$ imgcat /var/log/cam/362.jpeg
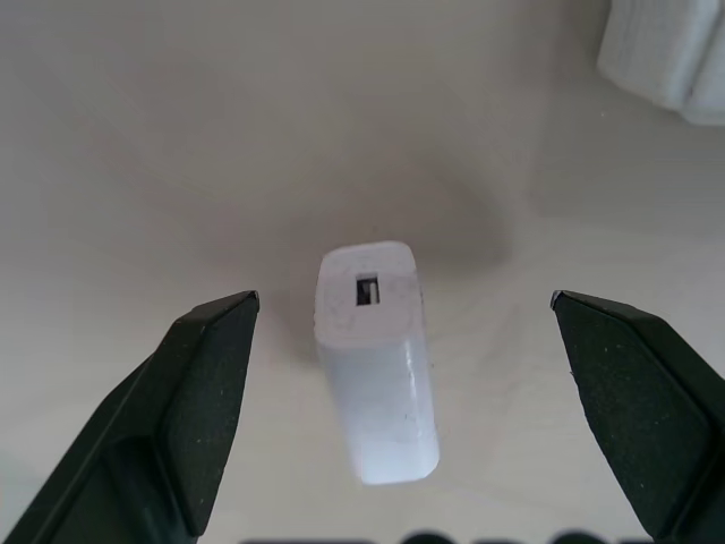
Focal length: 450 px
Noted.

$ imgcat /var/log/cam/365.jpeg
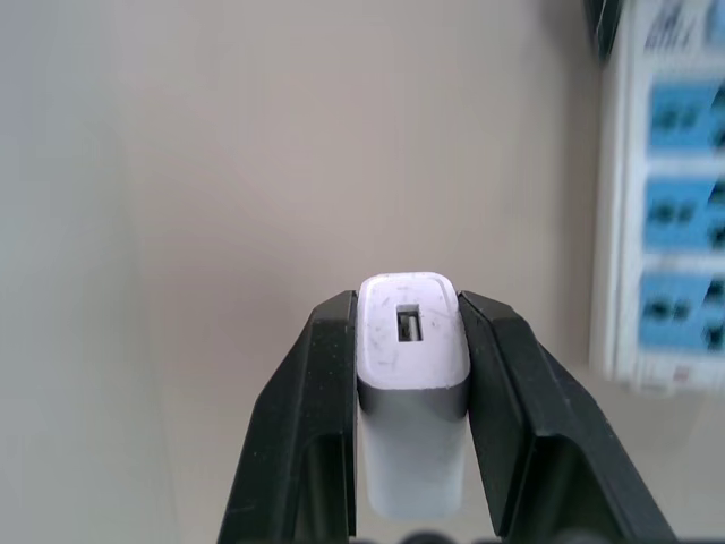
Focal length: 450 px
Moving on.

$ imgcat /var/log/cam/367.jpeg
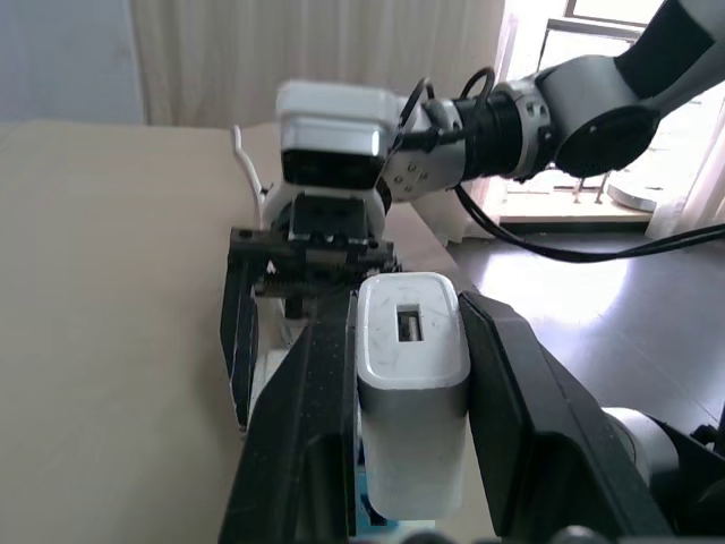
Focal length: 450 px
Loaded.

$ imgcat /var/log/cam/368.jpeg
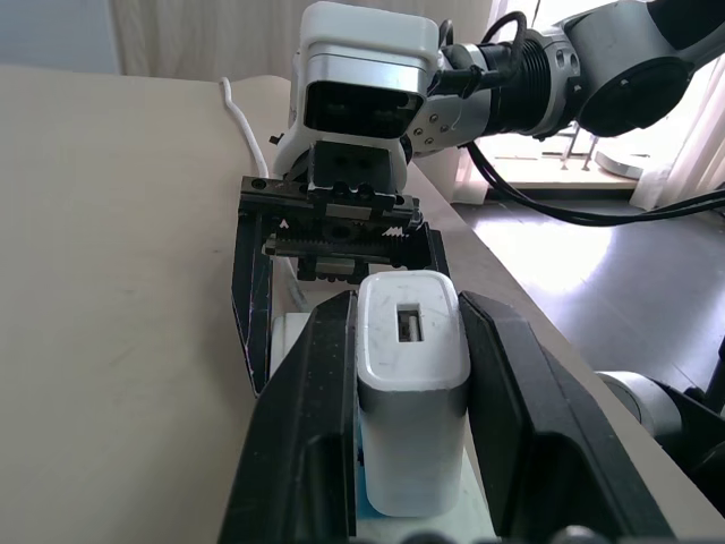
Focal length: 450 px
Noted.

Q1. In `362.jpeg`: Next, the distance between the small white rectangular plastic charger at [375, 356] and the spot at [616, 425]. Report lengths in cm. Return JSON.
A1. {"answer_cm": 5}

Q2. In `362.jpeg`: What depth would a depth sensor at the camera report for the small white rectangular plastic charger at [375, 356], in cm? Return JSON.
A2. {"answer_cm": 9}

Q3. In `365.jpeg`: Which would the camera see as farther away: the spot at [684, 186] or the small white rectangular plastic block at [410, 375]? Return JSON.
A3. {"answer": "spot at [684, 186]"}

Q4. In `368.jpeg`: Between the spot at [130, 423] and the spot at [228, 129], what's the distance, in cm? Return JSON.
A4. {"answer_cm": 32}

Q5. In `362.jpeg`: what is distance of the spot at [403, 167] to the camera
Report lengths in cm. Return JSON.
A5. {"answer_cm": 10}

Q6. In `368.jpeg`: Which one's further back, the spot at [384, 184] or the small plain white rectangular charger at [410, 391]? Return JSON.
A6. {"answer": "spot at [384, 184]"}

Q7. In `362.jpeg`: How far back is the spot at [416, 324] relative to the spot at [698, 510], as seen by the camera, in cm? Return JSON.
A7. {"answer_cm": 3}

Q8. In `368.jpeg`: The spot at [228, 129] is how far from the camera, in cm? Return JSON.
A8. {"answer_cm": 41}

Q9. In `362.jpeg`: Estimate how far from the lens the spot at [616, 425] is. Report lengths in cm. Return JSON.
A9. {"answer_cm": 8}

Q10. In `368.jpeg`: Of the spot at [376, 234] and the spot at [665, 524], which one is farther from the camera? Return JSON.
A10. {"answer": "spot at [376, 234]"}

